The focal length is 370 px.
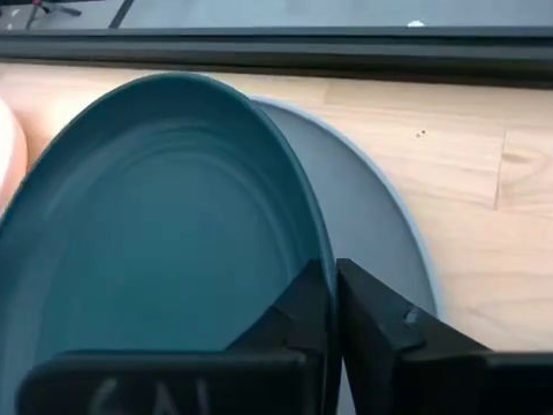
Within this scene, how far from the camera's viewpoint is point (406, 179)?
17.0 cm

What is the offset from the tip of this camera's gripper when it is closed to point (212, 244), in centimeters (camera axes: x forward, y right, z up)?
(2.7, -3.8, 0.6)

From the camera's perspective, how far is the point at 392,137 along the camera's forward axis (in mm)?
180

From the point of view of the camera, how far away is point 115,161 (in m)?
0.17

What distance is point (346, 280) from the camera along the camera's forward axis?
0.09m

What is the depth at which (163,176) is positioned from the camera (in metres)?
0.15

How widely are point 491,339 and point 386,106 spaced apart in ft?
0.38

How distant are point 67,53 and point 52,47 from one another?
1.7 centimetres

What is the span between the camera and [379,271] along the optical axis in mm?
150

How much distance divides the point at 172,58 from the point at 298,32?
0.297 ft

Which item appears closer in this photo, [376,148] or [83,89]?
[376,148]

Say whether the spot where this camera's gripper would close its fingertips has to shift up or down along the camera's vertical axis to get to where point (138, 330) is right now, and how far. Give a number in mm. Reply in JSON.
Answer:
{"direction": "down", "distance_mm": 26}

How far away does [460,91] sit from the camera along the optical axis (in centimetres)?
17.7

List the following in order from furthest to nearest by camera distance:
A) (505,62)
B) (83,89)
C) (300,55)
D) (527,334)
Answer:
(83,89) > (300,55) > (505,62) > (527,334)

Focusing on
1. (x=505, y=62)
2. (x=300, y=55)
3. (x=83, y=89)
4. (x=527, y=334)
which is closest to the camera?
(x=527, y=334)

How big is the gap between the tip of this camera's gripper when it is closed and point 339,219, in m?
0.06

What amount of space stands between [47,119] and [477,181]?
295 millimetres

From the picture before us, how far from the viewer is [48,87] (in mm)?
303

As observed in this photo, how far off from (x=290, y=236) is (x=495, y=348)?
0.287ft

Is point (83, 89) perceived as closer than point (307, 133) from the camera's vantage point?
No

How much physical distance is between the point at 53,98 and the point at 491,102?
0.992 feet

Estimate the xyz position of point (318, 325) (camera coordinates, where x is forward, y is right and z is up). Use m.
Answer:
(0.066, 0.008, -0.021)

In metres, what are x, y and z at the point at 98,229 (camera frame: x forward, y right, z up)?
(0.161, -0.075, -0.010)

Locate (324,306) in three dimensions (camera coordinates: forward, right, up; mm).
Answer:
(75, 10, -20)

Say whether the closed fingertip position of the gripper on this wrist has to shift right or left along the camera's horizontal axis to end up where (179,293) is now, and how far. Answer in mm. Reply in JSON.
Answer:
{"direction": "left", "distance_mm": 50}

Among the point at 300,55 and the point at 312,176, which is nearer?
the point at 312,176

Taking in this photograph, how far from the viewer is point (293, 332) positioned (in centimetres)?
6.3
